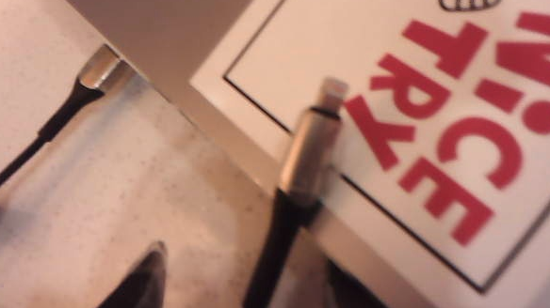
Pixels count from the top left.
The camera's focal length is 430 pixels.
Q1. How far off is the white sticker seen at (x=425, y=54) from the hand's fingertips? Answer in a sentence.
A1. The distance from the fingertips to the white sticker seen at (x=425, y=54) is 6.2 cm.

